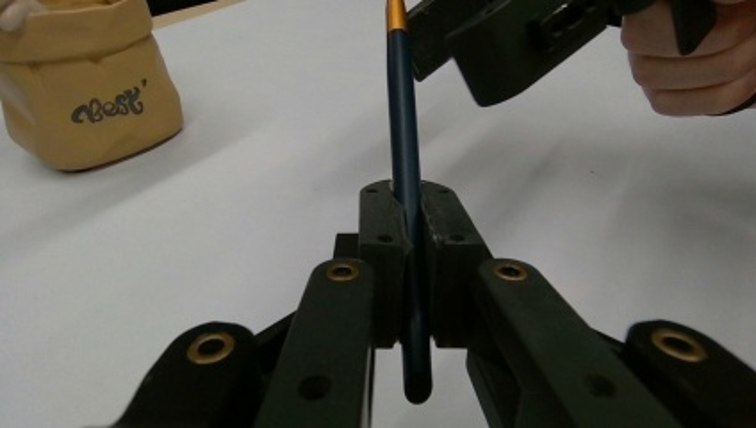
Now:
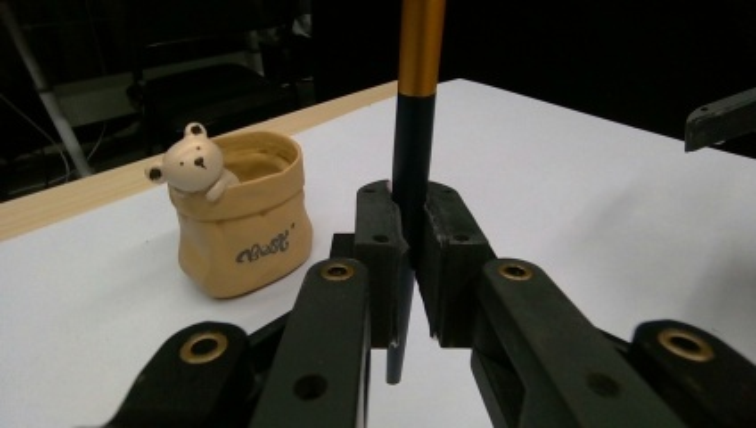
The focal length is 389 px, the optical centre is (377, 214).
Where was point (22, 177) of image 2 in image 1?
out of view
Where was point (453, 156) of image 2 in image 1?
[359, 41]
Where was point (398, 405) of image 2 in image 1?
[260, 256]
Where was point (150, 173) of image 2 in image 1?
out of view
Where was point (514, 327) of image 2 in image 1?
on the gripper
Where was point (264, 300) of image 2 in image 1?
[122, 172]
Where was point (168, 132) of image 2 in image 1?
hidden
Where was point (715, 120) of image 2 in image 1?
moved
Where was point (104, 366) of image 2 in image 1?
out of view
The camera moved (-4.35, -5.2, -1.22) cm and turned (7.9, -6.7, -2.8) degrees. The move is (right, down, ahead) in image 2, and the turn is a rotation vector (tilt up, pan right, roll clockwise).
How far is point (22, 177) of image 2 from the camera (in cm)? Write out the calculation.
In image 1: out of view, so can't triangulate
Depth ~ 145.4 cm
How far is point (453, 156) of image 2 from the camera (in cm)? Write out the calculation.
In image 1: (359, 41)
Lens distortion: small
Without the rotation = (359, 41) rotated by (-7.9, 6.7, 2.8) degrees = (411, 102)
Shift in y = 102 - 156 = -54 px
Pixels from centre = 102 - 214 = -112 px
Depth = (focal length * move down - pixels from centre * move ahead) / shift = (389 * (-5.2) - (-112) * (-1.22)) / (-54) = (-2022.8 - 136.64) / (-54) = -2159.44 / (-54) = 40.0 cm
